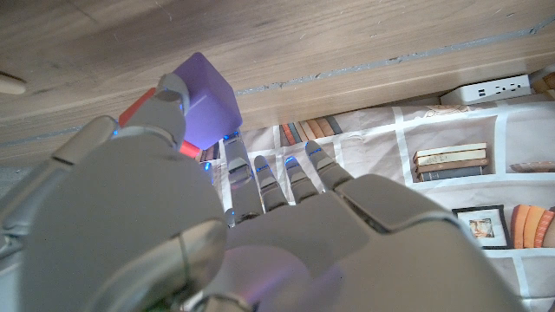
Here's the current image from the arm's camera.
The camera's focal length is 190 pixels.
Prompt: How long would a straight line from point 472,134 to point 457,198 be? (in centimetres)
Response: 14.1 cm

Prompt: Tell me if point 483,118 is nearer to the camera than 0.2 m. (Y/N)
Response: N

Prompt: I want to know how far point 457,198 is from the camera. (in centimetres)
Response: 46.7 cm

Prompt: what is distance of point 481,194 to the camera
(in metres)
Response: 0.459 m

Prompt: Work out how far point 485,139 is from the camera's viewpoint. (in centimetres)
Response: 44.8 cm

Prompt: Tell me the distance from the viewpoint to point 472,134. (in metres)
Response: 0.454 m

